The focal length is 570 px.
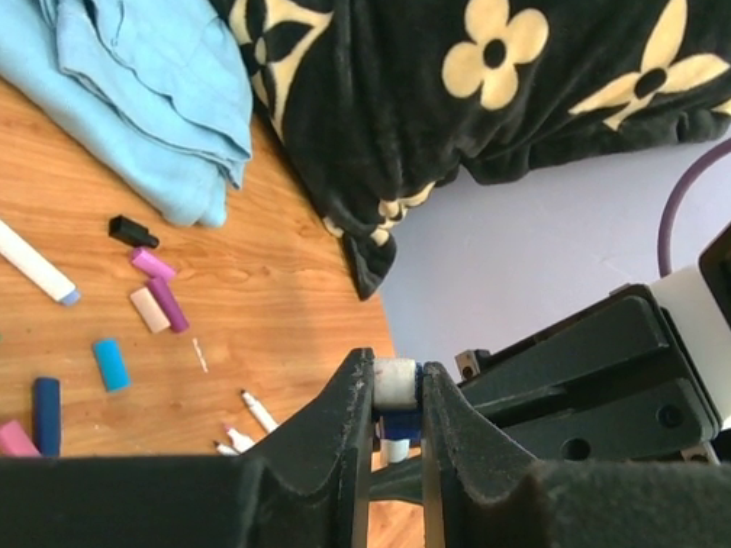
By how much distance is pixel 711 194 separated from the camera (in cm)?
66.9

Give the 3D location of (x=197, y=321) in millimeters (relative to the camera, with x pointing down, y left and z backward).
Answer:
(36, 125, -432)

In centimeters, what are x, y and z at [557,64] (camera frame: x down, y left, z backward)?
(-20.5, -18.8, -55.1)

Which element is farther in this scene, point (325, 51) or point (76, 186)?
point (325, 51)

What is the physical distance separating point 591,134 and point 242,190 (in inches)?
15.61

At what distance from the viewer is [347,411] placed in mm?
102

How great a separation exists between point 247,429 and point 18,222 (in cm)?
21.4

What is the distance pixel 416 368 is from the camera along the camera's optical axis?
0.130m

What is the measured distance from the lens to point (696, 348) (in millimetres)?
197

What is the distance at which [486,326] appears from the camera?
772 millimetres

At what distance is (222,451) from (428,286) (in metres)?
0.459

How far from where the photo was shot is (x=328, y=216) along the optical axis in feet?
2.199

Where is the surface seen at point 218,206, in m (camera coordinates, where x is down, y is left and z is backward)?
(-0.053, 0.115, -0.456)

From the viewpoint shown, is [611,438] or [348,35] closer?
[611,438]

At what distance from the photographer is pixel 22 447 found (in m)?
0.275

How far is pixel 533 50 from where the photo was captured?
538 millimetres

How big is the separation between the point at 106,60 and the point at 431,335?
544 mm

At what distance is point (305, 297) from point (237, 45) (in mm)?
251

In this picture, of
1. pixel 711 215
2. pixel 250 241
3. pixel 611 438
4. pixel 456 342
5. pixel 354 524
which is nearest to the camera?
pixel 354 524

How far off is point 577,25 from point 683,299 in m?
0.417

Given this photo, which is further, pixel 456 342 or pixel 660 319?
pixel 456 342

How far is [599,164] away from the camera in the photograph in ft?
2.365

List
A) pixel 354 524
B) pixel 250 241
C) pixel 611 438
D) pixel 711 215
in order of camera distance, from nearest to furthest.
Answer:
pixel 354 524 → pixel 611 438 → pixel 250 241 → pixel 711 215
